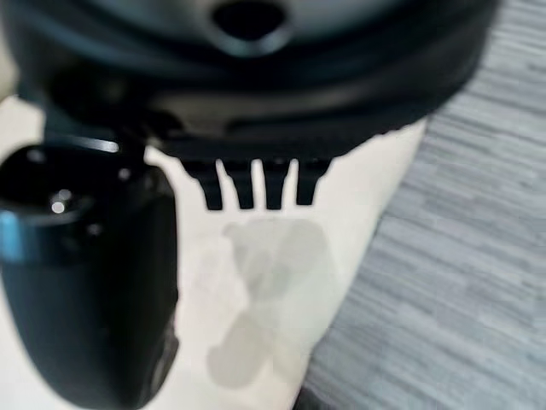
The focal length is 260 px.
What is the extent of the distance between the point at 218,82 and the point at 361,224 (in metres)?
0.285

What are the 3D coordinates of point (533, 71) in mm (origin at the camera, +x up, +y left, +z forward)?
(452, -832, 802)

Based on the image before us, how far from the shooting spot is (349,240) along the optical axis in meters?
0.284

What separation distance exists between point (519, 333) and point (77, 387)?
0.731 meters

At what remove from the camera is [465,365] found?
50.3 cm

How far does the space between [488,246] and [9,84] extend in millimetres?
985

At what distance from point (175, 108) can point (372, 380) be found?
0.620 meters

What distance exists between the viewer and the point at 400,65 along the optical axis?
49mm

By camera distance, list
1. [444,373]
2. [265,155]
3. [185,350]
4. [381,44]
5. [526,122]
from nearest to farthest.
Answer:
[381,44], [265,155], [185,350], [444,373], [526,122]

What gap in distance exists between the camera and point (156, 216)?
0.076 metres

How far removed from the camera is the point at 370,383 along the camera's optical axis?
51.1cm

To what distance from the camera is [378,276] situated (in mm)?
604

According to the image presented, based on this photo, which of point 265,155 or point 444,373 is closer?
point 265,155

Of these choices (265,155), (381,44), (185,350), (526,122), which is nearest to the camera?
(381,44)

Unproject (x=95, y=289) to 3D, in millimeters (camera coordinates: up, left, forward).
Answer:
(-19, 44, 64)

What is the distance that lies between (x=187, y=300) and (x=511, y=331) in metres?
0.649

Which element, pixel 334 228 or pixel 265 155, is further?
pixel 334 228

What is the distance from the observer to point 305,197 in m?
0.129

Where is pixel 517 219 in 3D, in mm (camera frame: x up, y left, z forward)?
(-15, -589, 616)

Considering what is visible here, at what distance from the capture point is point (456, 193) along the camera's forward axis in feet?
2.194

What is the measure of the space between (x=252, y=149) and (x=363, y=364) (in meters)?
0.593

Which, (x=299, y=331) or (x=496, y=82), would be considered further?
(x=496, y=82)

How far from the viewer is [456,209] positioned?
0.649 m
